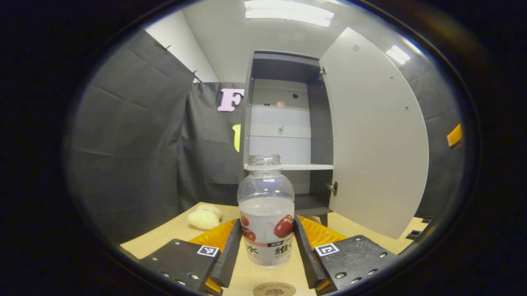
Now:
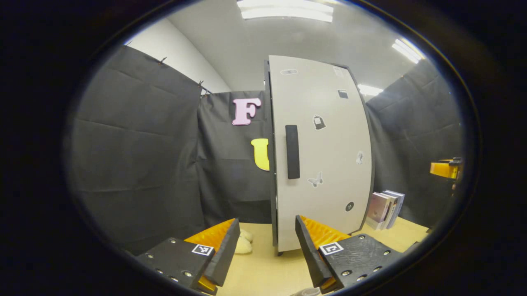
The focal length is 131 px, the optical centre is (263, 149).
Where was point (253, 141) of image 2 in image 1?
[234, 126]
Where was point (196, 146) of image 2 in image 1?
[180, 126]
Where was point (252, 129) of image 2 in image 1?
[235, 116]
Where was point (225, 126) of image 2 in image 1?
[210, 111]
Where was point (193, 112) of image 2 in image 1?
[183, 96]
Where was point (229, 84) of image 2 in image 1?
[219, 75]
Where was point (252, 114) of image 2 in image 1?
[236, 102]
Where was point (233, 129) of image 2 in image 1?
[217, 114]
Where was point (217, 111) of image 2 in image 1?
[205, 97]
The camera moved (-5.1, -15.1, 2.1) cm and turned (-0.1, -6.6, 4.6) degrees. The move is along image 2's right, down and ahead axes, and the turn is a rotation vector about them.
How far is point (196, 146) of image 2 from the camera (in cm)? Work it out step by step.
Match in image 1: (180, 126)
Lens distortion: too large to triangulate
Depth ≈ 110.2 cm
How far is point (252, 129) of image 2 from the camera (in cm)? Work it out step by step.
Match in image 1: (235, 116)
Lens distortion: too large to triangulate
Depth ≈ 126.3 cm
